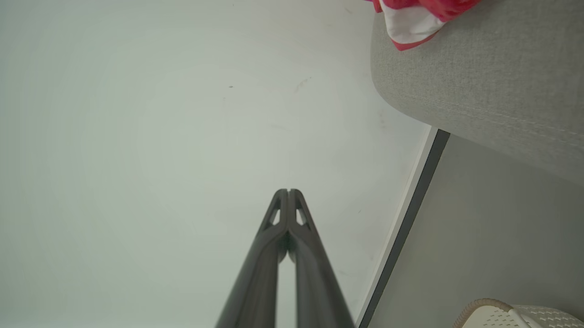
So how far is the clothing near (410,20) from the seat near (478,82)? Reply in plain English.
Estimated: 78 millimeters.
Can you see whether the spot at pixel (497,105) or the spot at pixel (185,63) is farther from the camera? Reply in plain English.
It would be the spot at pixel (185,63).
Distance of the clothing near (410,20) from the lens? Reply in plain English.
Approximately 187 millimeters.
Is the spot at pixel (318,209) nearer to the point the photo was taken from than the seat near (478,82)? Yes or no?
no
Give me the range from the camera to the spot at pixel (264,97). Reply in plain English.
I'd estimate 537 millimeters.
